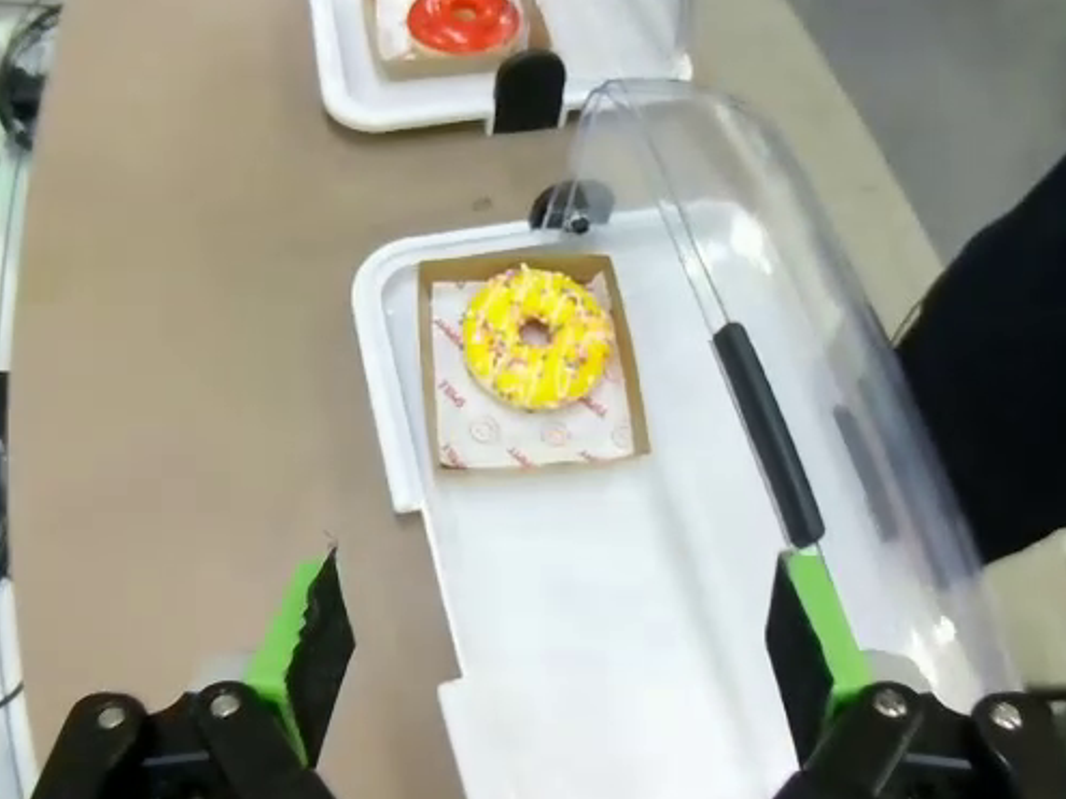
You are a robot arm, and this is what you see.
Prompt: Is the yellow donut at (537,377) less wide than 4cm?
Response: nope

Prompt: how far and which way, in camera directions (left/right, up/down, forward/back), is the red-glazed donut at (457,16) from the yellow donut at (537,377)? In centimeters, please. Roughly is fine.
Response: left 7; up 30; forward 14

